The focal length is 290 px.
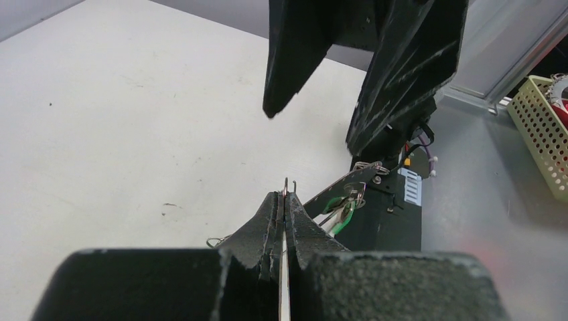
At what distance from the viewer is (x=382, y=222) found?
43.8cm

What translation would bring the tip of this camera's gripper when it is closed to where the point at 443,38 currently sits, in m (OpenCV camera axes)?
(0.083, -0.084, 0.001)

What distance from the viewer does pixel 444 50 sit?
0.15m

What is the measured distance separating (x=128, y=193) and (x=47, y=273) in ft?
0.40

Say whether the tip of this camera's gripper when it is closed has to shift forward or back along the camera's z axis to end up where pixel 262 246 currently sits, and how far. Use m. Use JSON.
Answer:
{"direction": "back", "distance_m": 0.070}

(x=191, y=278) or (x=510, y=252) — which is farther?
(x=510, y=252)

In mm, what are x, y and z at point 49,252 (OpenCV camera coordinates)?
(-276, 103, 333)

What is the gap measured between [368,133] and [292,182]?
1.004 ft

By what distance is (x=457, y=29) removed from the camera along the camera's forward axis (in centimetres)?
14.6

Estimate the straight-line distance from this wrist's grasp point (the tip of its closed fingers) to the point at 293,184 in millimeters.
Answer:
302

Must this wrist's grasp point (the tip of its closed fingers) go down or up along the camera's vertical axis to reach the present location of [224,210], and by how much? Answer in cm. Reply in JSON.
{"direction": "down", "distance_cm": 4.7}

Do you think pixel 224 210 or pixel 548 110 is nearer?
pixel 224 210

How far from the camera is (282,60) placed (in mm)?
179

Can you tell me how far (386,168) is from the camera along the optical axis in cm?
49.9

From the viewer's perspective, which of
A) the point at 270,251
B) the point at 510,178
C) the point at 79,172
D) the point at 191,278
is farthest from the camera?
the point at 510,178

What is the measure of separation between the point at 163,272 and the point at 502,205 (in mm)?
616

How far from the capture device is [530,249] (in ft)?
1.50

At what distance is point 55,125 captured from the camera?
1.453 feet

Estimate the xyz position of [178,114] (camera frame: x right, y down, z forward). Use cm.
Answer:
(-18.8, -8.4, 49.9)

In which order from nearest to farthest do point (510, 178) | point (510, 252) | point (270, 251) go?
point (270, 251)
point (510, 252)
point (510, 178)

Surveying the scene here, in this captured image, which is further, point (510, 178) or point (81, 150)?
point (510, 178)

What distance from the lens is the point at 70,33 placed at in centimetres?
58.7

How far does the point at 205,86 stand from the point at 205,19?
255mm

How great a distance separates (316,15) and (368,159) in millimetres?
356

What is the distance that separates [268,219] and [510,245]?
1.695ft

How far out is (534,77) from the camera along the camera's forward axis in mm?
623

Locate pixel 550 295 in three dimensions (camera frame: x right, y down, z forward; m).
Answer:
(0.378, 0.191, 0.414)
